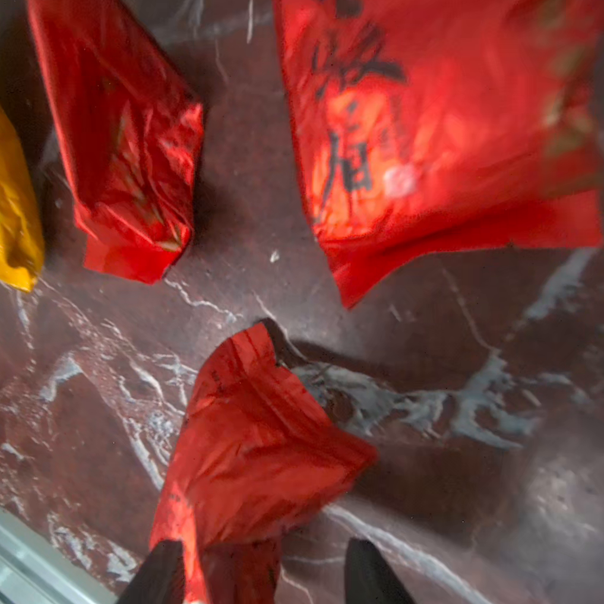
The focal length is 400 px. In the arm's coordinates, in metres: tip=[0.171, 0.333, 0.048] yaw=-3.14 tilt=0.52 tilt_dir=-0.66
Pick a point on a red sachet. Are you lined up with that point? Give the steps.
Red sachet: pixel (256, 449)
Going straight down, the gripper lands at: (313, 481)
Offset right in the image: about -0.002 m
Offset up in the image: about 0.025 m
Image right, in the arm's axes = (cos(yaw), sin(yaw)) = (cos(-3.14), sin(-3.14)) = (-1.000, -0.002)
Image up, in the arm's axes = (-sin(yaw), cos(yaw)) = (0.002, -1.000)
Move = offset right * image right + offset up * image up = -0.002 * (-1.000, -0.002) + 0.025 * (0.002, -1.000) = (0.002, -0.025) m
Target = tip + move = (0.171, 0.333) + (0.002, -0.025) = (0.173, 0.308) m
Length of the move = sqrt(0.002^2 + (-0.025)^2) = 0.025 m
Lined up (within 0.02 m)? 0.025 >= 0.02, so no
